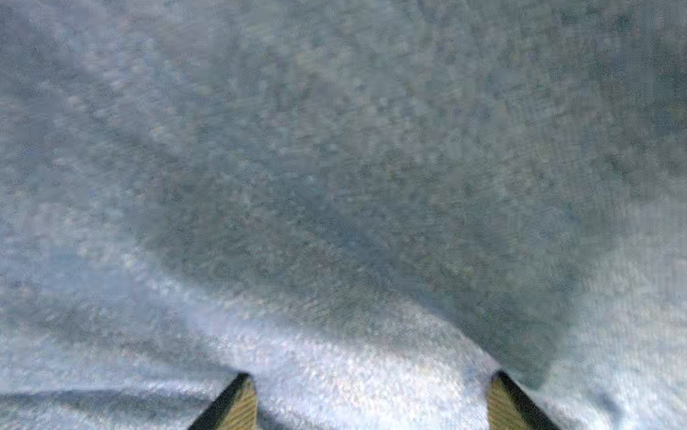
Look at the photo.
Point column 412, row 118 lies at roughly 7 centimeters from the camera.
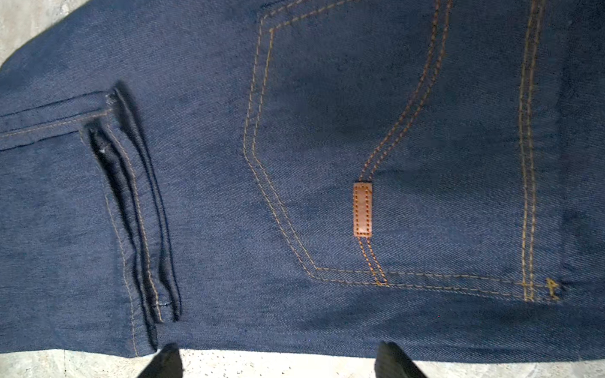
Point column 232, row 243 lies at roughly 19 centimeters from the camera.
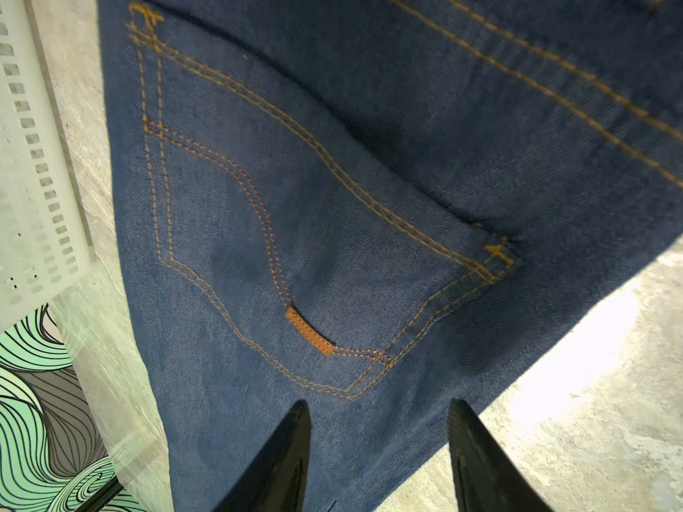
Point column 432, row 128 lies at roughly 9 centimeters from the camera.
